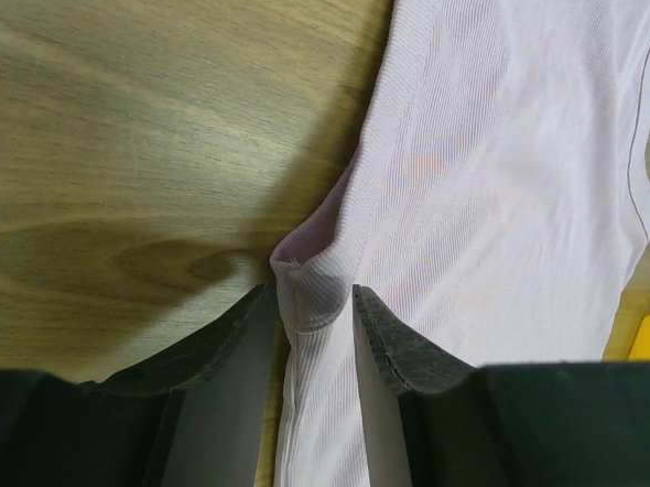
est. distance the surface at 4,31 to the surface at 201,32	0.049 m
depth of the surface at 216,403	0.072 m
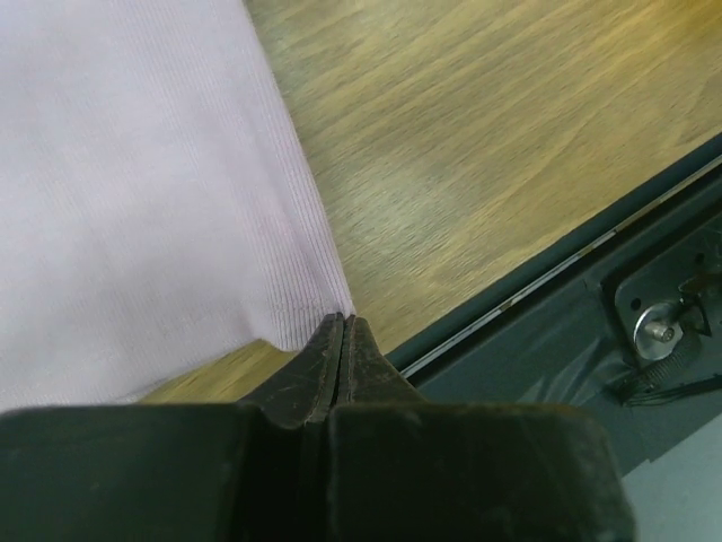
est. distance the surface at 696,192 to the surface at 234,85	0.221 m
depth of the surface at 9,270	0.142 m
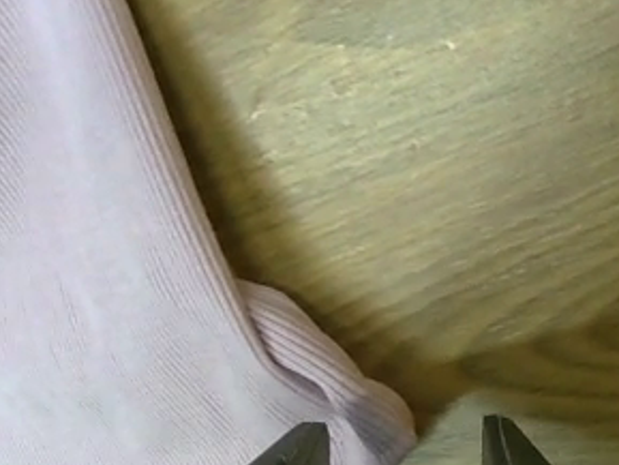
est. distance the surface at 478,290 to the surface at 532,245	0.013 m
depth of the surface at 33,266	0.205 m
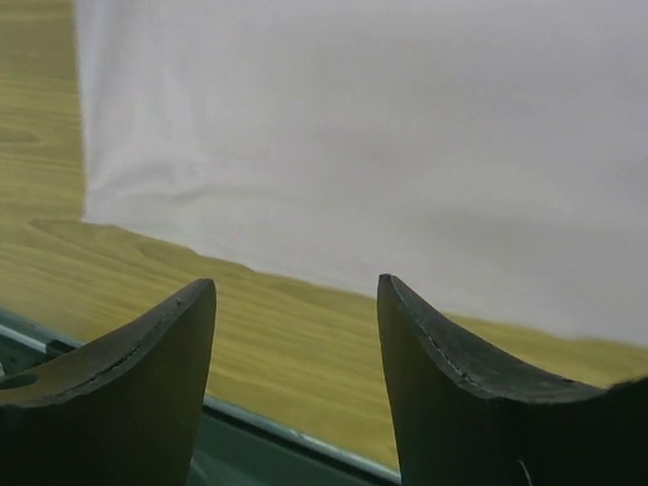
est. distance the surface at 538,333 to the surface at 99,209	0.292 m
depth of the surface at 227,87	0.268 m
